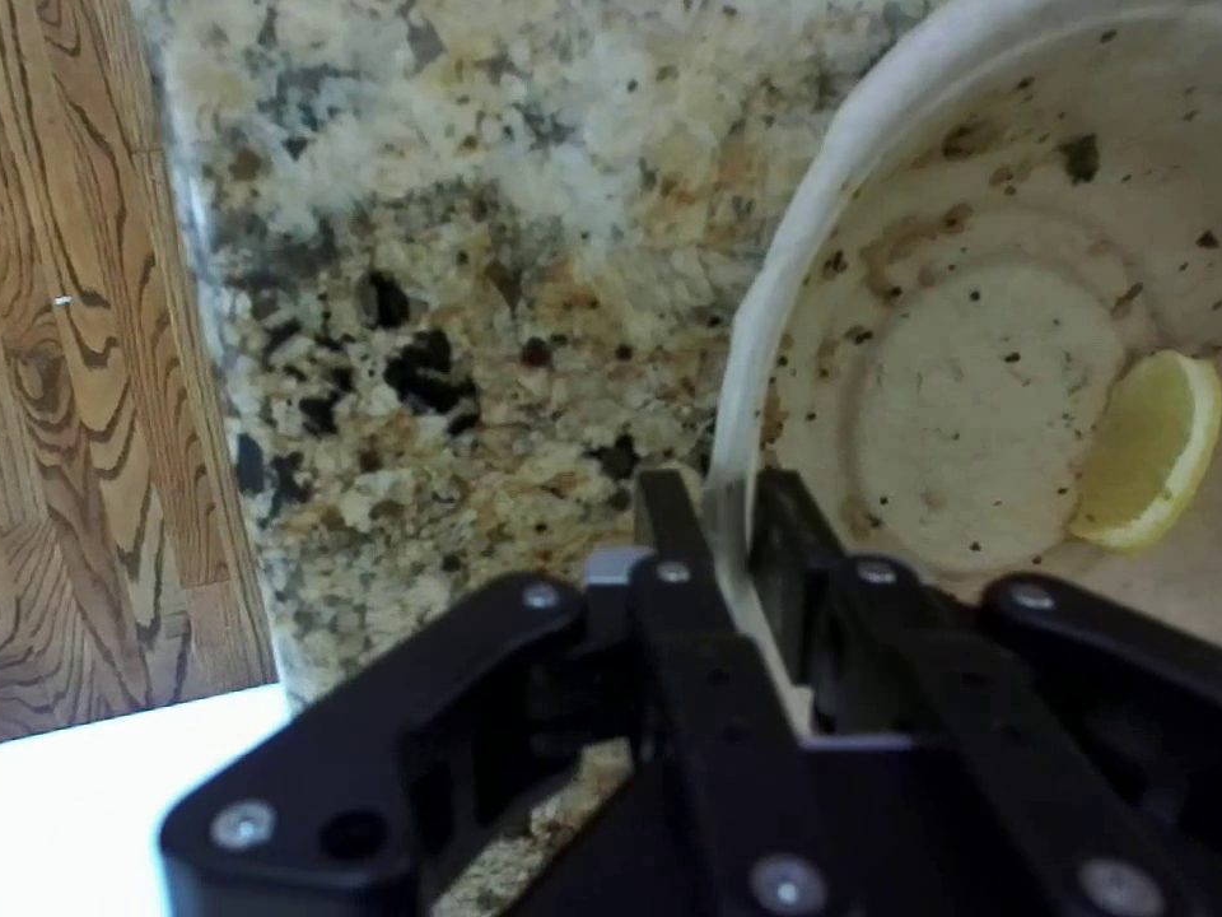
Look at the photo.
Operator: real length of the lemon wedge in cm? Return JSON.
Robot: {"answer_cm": 5.3}
